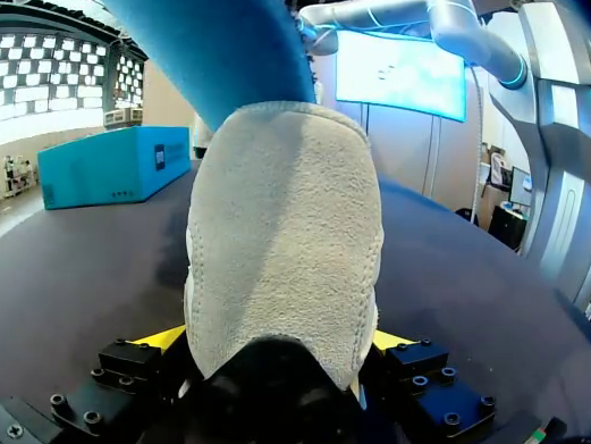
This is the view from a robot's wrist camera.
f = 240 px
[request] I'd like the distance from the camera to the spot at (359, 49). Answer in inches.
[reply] 59.1 in.
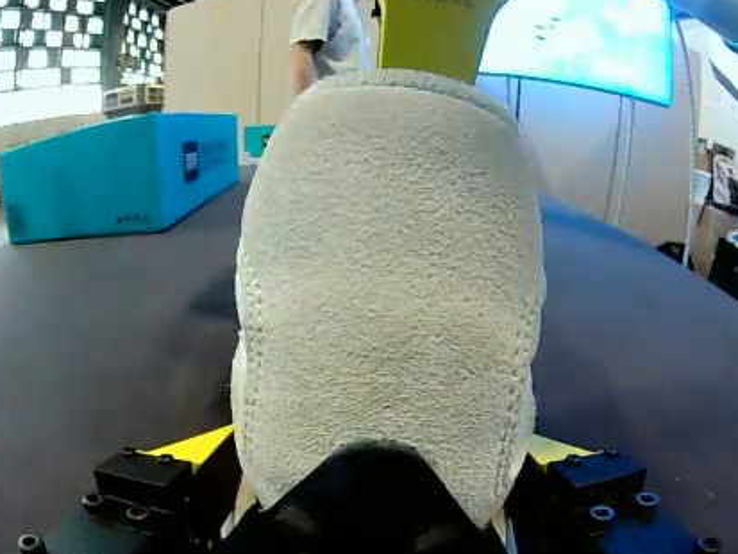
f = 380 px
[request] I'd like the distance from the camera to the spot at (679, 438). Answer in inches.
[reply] 4.9 in.
